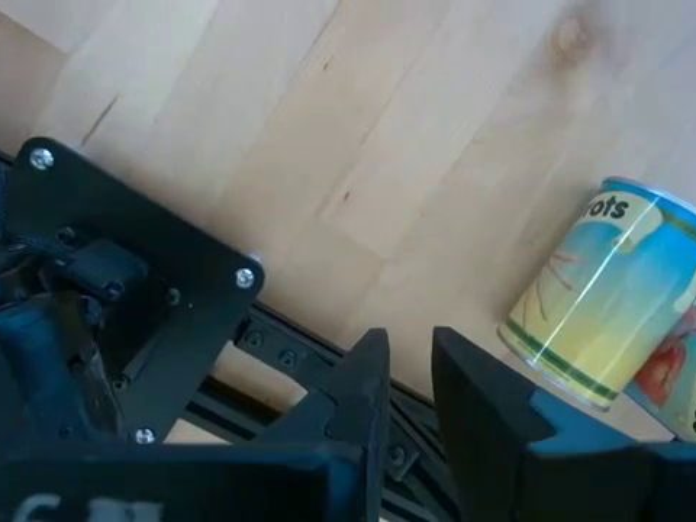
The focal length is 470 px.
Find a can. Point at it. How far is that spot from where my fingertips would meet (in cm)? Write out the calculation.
Where the fingertips would meet: pixel (404, 347), depth ≈ 11.0 cm
Can: pixel (635, 261), depth ≈ 20.9 cm
Forward = object depth - fingertip depth = 20.9 - 11.0 = 9.9 cm
Right of the fingertips ≈ 11.3 cm
Down from the fingertips ≈ -2.1 cm
Straight-line distance = sqrt(forward^2 + right^2 + down^2) = sqrt(9.9^2 + 11.3^2 + (-2.1)^2) = 15.2 cm
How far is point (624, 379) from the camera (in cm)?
22.2
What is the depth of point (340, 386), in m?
0.07
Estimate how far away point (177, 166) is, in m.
0.24
